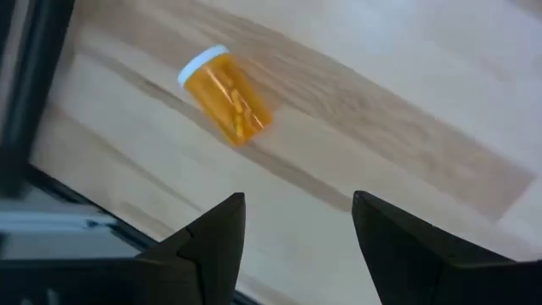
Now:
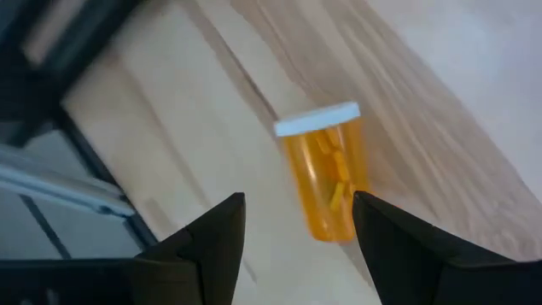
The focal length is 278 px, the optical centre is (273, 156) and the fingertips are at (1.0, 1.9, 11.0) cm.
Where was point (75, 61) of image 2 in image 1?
[25, 126]
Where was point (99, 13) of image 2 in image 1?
[27, 78]
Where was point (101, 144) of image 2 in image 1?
[71, 179]
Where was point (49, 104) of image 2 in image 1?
[19, 167]
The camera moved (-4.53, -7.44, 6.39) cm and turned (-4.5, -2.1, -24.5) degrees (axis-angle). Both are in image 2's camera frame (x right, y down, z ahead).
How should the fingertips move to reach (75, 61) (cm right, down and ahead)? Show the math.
In image 1: (25, 126)
Lens distortion: small
With the camera's turn undone = (25, 126) rotated by (4.5, 2.1, 24.5) degrees = (75, 7)
Disparity in y = 7 - 61 = -54 px
Pixels from centre = 7 - 156 = -149 px
Depth = (focal length · move down - pixels from centre · move ahead) / disparity = (278 · (-7.44) - (-149) · 6.39) / (-54) = (-2068.32 - (-952.11)) / (-54) = -1116.21 / (-54) = 20.7 cm
Right of the camera ≈ -15.0 cm
Down from the camera ≈ -7.2 cm
From the fingertips = (right, down, depth) - fingertips = (-15.0, -7.2, 20.7) - (1.0, 1.9, 11.0) = (-16.0, -9.1, 9.7) cm
Between the fingers? no
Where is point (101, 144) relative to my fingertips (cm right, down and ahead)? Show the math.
In image 1: (71, 179)
Lens distortion: small
With the camera's turn undone = (71, 179) rotated by (4.5, 2.1, 24.5) degrees = (97, 75)
Disparity in y = 75 - 144 = -69 px
Pixels from centre = 75 - 156 = -81 px
Depth = (focal length · move down - pixels from centre · move ahead) / disparity = (278 · (-7.44) - (-81) · 6.39) / (-69) = (-2068.32 - (-517.59)) / (-69) = -1550.73 / (-69) = 22.5 cm
Right of the camera ≈ -14.1 cm
Down from the camera ≈ -1.0 cm
From the fingertips = (right, down, depth) - fingertips = (-14.1, -1.0, 22.5) - (1.0, 1.9, 11.0) = (-15.1, -2.9, 11.5) cm
Between the fingers? no
